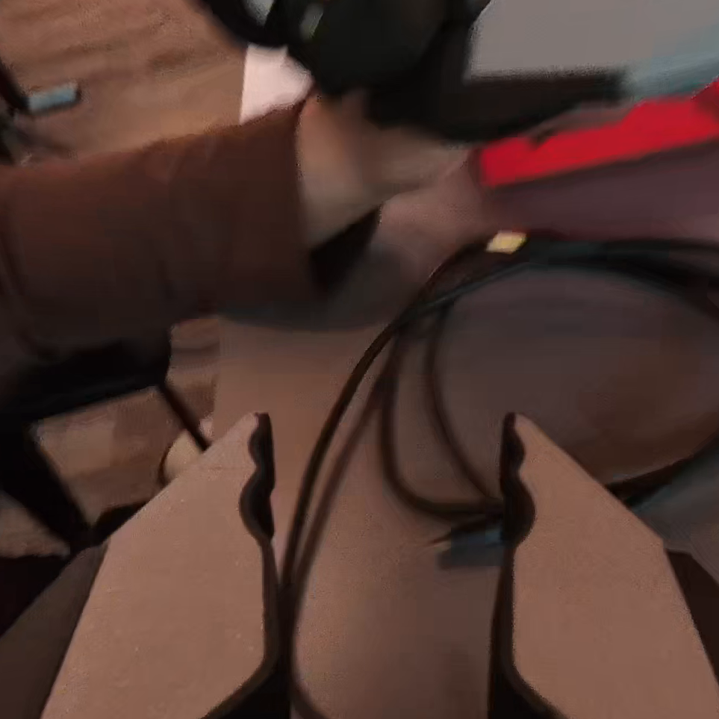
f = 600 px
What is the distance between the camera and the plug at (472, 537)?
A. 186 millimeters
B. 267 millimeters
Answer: A
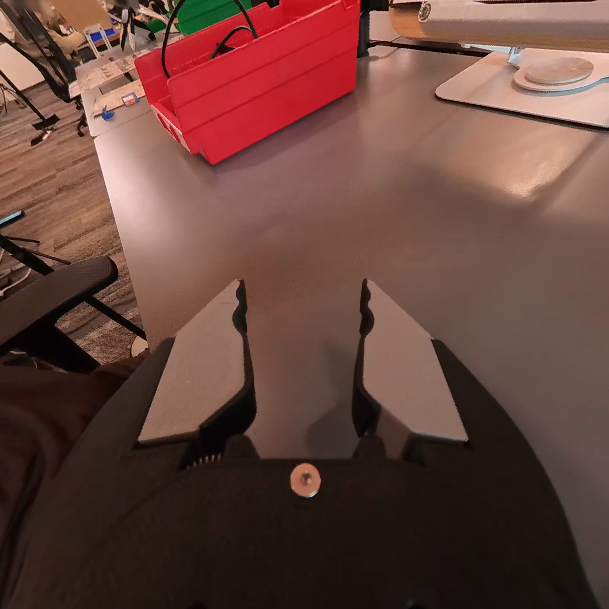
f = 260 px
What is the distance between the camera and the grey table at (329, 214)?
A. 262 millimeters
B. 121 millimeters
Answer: A
